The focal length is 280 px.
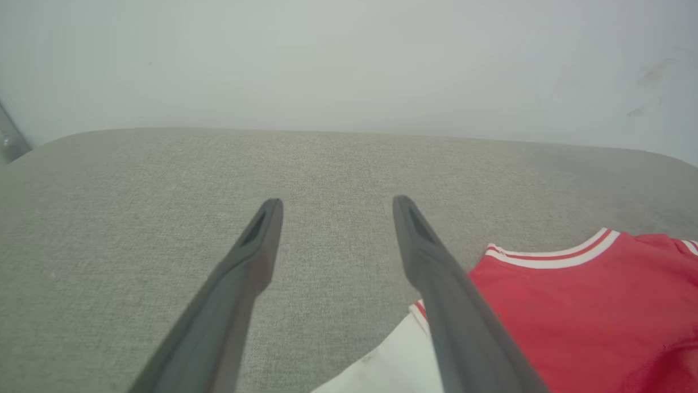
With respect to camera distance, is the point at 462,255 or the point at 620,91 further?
the point at 620,91

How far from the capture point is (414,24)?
19.03 inches

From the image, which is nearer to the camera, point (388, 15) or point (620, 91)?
point (388, 15)

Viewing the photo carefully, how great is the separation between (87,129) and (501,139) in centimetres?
91.4

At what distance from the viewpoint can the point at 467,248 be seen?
0.801 feet

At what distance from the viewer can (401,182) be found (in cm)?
31.3

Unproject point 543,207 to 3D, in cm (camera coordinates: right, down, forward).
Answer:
(21.1, 1.2, 29.8)

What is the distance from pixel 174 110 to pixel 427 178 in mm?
524

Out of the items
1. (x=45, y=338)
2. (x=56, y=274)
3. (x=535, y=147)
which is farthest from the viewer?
(x=535, y=147)

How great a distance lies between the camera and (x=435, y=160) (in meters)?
0.362

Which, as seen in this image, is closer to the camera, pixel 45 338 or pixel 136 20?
pixel 45 338

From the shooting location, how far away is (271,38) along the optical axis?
1.585ft

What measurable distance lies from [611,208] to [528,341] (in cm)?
24.2

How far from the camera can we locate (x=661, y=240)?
0.252m

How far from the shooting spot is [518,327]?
18.4 cm

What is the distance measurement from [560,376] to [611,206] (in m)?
0.253

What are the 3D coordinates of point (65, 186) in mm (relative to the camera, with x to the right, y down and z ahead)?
(-295, -10, 280)

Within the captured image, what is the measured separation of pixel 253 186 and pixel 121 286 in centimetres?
13.5

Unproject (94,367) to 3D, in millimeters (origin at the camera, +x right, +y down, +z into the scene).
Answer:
(-149, 100, 159)

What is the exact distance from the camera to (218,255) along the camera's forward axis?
22.1 centimetres

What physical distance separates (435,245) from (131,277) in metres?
0.226

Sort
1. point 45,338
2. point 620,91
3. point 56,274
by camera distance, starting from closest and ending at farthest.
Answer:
point 45,338, point 56,274, point 620,91

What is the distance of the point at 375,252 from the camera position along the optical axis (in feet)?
0.766
